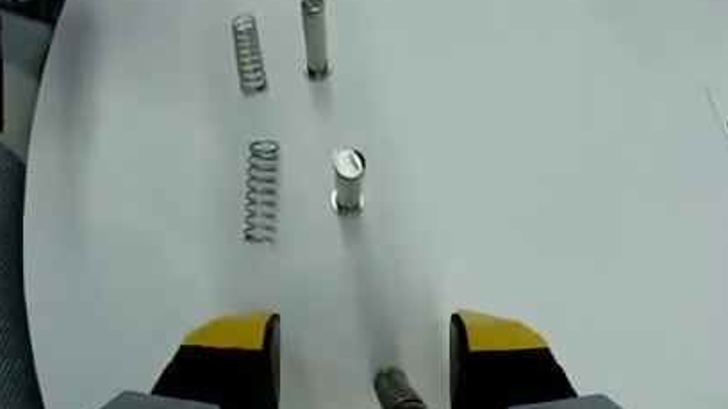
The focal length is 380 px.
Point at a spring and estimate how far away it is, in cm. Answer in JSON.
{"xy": [259, 229], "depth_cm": 18.5}
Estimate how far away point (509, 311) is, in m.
0.17
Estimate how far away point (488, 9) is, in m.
0.25
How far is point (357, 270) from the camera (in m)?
0.18
